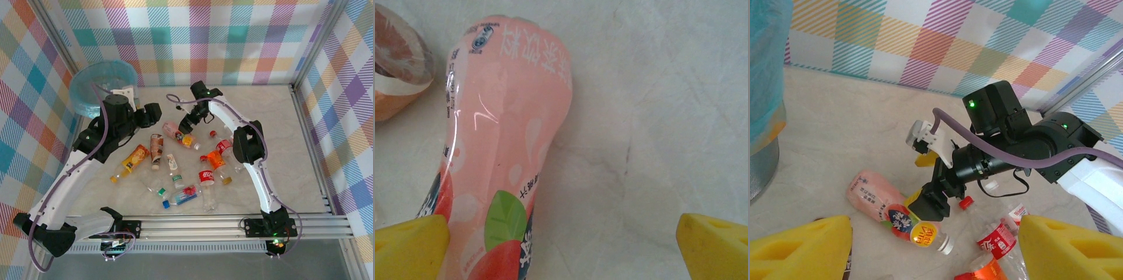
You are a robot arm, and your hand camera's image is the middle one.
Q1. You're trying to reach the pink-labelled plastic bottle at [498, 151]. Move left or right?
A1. left

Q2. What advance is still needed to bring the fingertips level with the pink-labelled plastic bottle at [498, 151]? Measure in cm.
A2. 1.6

